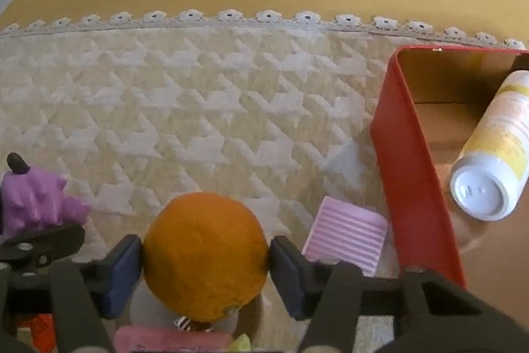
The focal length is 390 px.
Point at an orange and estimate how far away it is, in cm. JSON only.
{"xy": [205, 253], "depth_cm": 12.7}
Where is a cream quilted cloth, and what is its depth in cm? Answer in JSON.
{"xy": [261, 114], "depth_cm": 26.7}
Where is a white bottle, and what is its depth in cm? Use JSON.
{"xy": [490, 174], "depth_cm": 16.3}
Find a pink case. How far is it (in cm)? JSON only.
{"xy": [349, 234], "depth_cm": 20.2}
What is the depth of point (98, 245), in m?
0.23
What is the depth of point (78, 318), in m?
0.07
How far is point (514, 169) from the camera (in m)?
0.16
